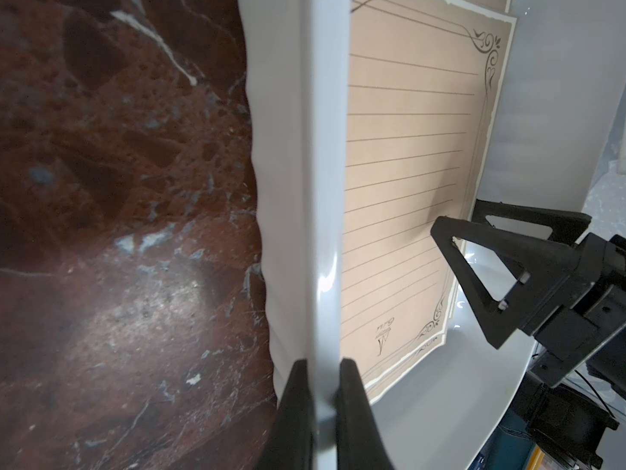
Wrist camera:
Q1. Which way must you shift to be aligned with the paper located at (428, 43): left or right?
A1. That's right.

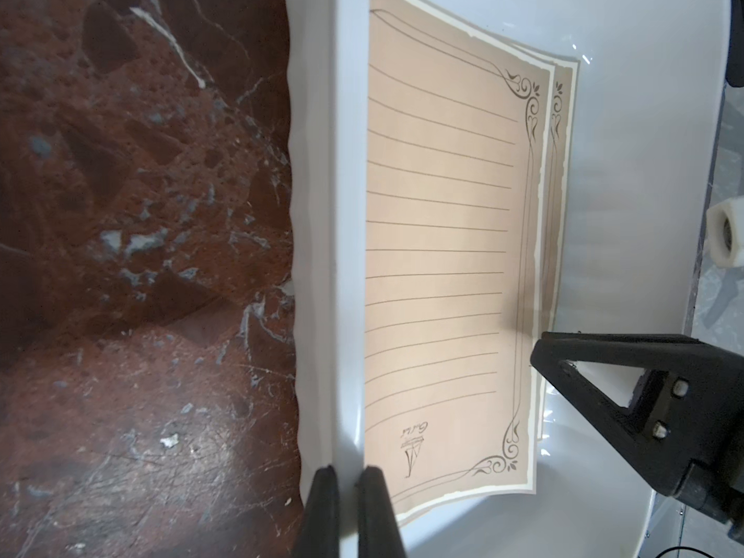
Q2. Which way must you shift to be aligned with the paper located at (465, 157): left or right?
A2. That's right.

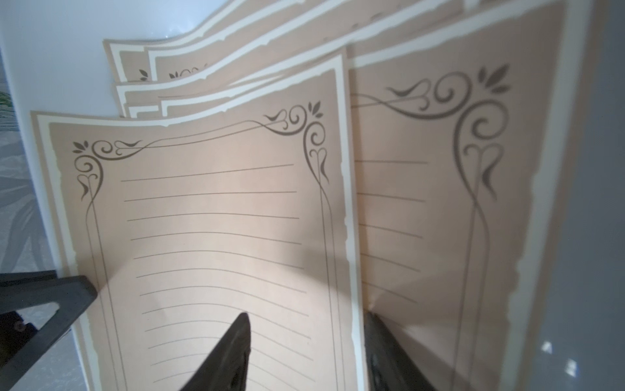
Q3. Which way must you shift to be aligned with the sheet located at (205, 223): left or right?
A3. That's left.

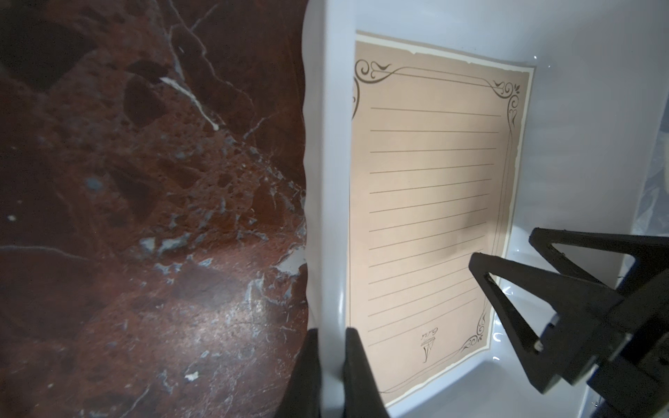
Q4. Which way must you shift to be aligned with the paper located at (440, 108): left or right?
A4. That's right.

